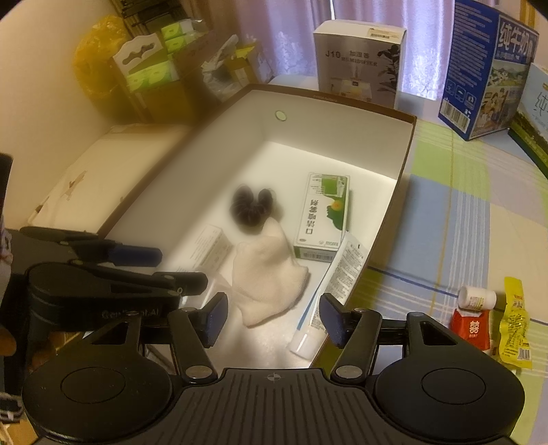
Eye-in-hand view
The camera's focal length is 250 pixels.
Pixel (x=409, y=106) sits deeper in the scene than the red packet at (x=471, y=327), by 23.7 cm.
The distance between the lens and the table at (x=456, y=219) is 29.0 cm.
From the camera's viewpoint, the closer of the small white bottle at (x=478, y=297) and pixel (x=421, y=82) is the small white bottle at (x=478, y=297).
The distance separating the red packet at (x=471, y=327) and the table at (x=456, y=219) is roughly 15.8 cm.
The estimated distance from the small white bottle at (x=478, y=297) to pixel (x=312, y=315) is 19.4 cm.
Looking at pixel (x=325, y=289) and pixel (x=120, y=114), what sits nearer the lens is pixel (x=325, y=289).
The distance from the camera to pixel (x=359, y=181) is 34.7 cm.
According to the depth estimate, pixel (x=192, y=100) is 94.3 cm from the camera.
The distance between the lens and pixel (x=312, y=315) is 23.2 cm.
